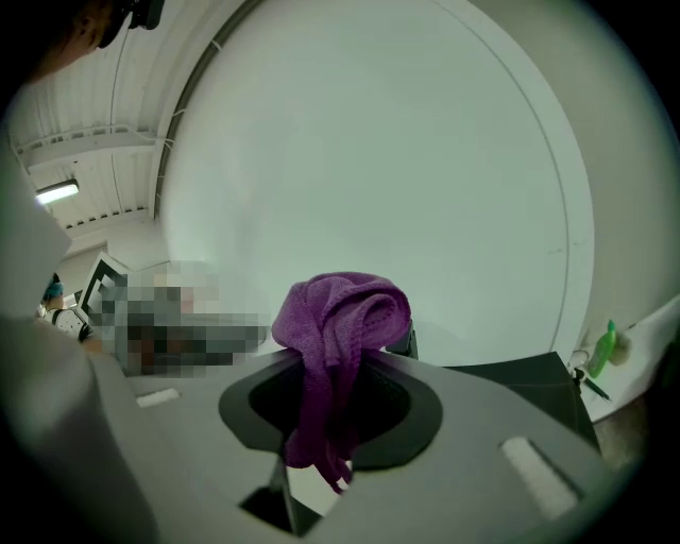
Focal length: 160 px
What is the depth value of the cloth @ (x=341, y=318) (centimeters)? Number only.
9.4
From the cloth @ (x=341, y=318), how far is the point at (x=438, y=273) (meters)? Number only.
0.314
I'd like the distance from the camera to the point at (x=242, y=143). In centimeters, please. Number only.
46.9
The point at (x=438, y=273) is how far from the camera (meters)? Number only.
0.321
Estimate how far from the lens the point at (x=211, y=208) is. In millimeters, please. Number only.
700
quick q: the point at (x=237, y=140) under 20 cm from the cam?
Nope
